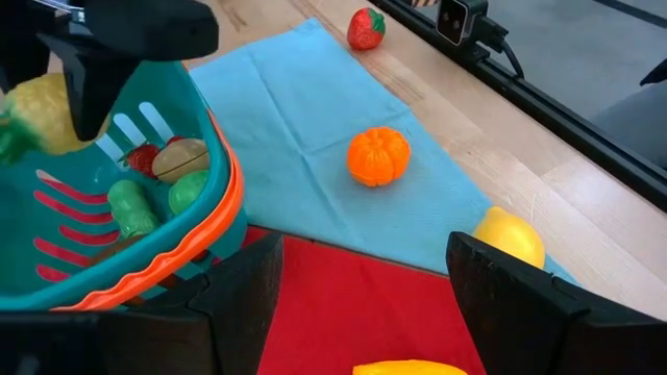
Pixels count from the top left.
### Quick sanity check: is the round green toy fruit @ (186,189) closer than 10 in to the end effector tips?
yes

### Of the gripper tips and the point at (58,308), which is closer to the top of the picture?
the gripper tips

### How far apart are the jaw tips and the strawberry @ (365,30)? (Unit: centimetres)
34.9 cm

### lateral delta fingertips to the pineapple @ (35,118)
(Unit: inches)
left by 7.8 in

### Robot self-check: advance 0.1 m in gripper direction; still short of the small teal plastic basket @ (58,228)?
yes

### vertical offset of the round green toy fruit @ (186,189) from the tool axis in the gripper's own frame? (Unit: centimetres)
down by 3.2 cm

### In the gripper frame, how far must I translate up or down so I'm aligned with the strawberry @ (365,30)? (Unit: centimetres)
up by 9.8 cm

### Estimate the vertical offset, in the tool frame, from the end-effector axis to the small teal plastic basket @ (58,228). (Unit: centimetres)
down by 6.6 cm

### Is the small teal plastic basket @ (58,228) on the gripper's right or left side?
left

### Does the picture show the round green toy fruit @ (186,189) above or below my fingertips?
above

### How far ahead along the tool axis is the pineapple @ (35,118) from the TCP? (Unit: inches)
4.5 in

